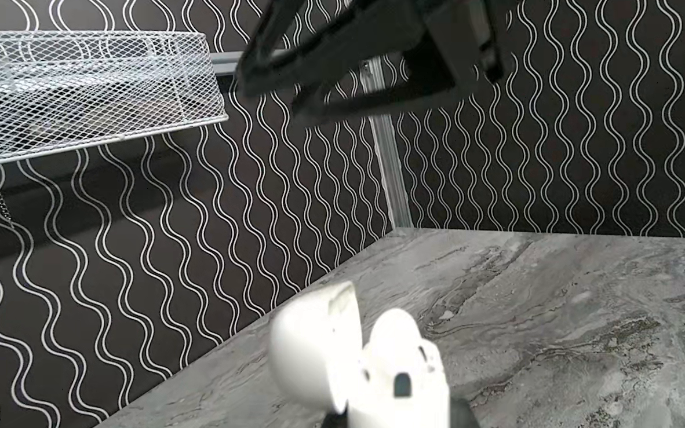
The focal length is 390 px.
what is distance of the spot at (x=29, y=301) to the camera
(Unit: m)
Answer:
0.537 m, roughly.
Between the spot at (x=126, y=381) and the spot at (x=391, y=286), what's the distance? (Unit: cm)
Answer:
Roughly 39.5 cm.
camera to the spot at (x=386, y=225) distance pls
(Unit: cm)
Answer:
96.5 cm.
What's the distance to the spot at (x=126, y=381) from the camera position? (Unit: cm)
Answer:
It's 60.1 cm away.
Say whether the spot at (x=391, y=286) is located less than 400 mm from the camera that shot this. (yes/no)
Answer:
No
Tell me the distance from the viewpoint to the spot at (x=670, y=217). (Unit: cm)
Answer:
Estimated at 56.7 cm.
